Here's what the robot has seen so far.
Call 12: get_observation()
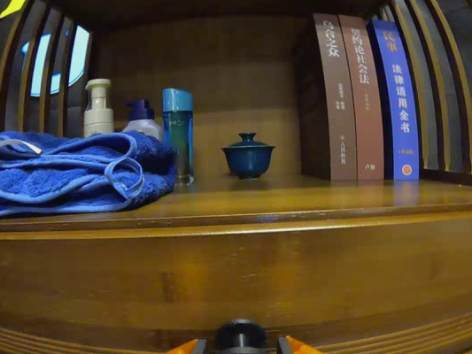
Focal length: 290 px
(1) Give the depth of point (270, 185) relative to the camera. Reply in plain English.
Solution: Its depth is about 29.3 cm.
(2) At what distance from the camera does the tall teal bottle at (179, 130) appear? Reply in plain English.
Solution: It's roughly 36.1 cm from the lens.
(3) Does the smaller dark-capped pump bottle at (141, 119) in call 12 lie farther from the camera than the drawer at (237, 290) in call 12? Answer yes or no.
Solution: Yes.
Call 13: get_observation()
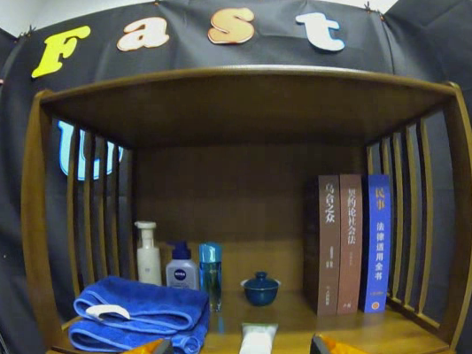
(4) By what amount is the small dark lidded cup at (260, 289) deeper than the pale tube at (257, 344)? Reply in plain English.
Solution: That's about 18.9 cm.
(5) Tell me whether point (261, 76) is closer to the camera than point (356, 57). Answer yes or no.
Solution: Yes.
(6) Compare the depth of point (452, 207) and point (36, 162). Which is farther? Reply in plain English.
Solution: Point (452, 207) is the farther one.
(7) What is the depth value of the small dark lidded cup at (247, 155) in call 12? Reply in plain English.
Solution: About 38.0 cm from the camera.
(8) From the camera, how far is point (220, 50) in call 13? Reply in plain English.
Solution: I'd estimate 109.7 cm.
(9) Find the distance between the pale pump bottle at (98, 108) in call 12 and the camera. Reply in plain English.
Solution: Depth: 36.2 cm.
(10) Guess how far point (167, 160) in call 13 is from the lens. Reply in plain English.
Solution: Roughly 64.9 cm.
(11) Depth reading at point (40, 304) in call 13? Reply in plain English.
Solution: I'd estimate 26.8 cm.
